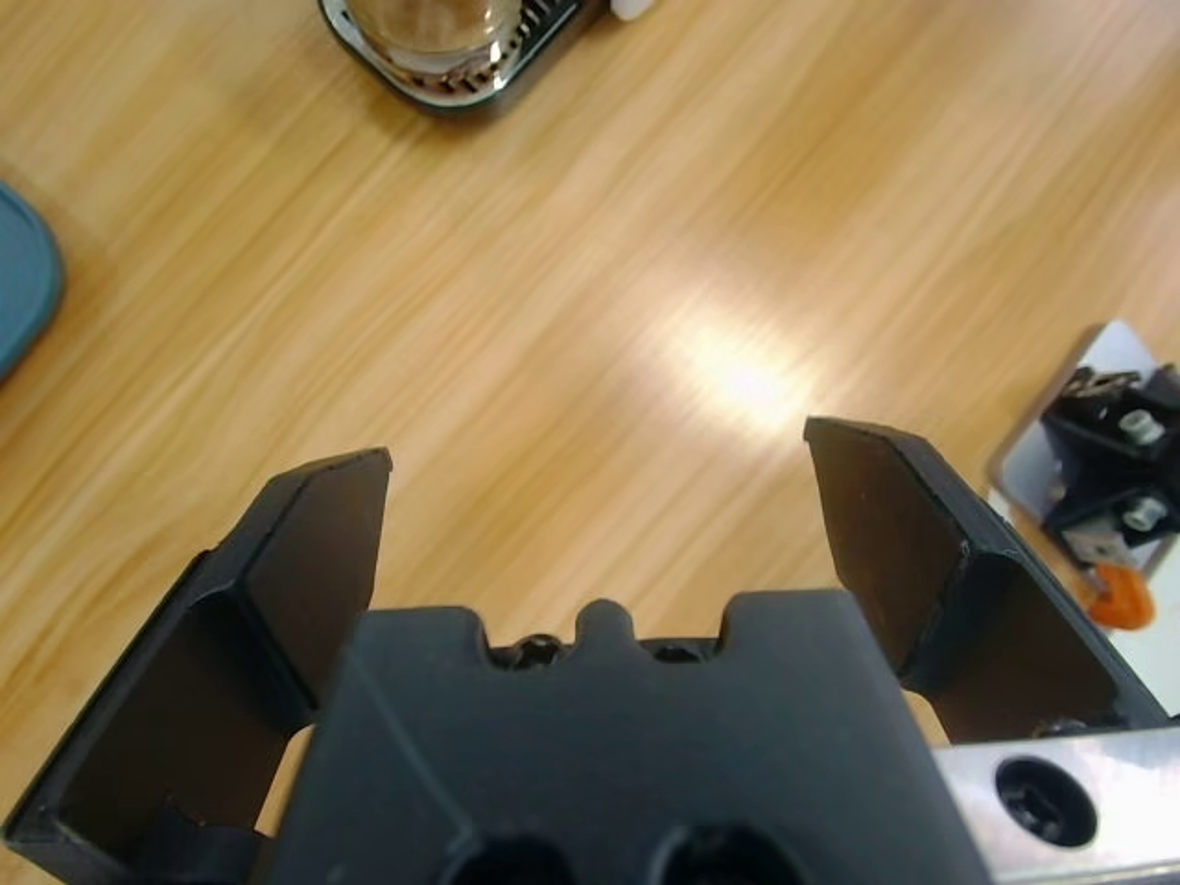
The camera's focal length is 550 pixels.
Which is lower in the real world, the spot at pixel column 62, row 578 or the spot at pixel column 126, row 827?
The spot at pixel column 62, row 578
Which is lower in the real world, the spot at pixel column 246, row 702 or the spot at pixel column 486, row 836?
The spot at pixel column 246, row 702
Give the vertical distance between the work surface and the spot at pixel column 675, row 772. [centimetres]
21.0 cm
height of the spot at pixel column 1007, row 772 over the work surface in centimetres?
21.0 cm
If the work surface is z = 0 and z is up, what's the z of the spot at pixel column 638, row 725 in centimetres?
20.6 cm
